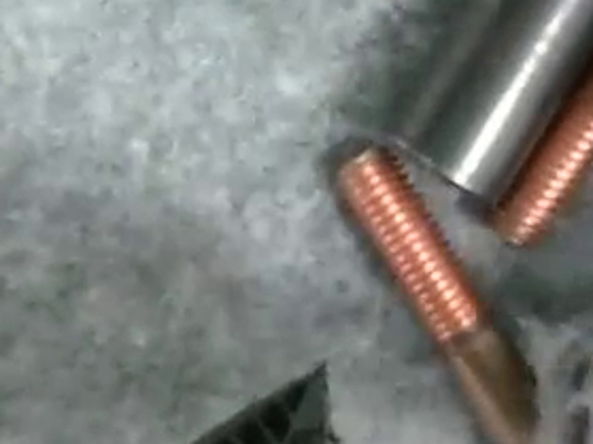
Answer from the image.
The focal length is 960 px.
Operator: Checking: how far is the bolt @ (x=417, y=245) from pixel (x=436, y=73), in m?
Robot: I'd say 0.023 metres.
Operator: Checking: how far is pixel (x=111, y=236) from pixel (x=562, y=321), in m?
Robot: I'd say 0.065 metres.
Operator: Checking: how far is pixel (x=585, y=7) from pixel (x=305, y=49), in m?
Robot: I'd say 0.038 metres.
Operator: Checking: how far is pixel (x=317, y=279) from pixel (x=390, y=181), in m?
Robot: I'd say 0.018 metres.
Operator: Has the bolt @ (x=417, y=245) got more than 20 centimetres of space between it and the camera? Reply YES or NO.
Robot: NO
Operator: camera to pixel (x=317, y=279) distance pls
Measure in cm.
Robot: It's 13.5 centimetres away.
